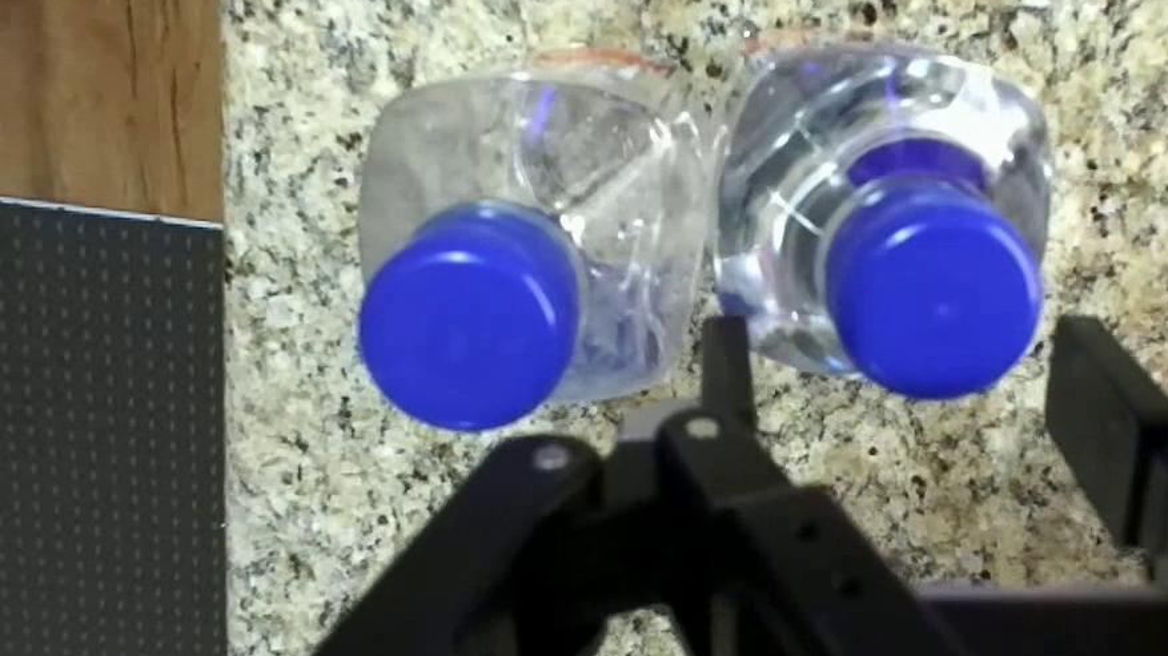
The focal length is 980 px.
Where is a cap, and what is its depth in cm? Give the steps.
Location: (466, 317)
Edges: (360, 317), (577, 317)
Apparent span = 577 - 360 = 217 px
Actual span ≈ 2.9 cm
Depth = focal length * actual span / apparent span = 980 * 2.9 / 217 = 13.1 cm
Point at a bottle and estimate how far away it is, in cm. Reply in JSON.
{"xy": [887, 157], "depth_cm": 15.7}
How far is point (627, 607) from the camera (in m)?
0.099
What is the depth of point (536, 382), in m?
0.135
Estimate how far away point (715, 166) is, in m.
0.181
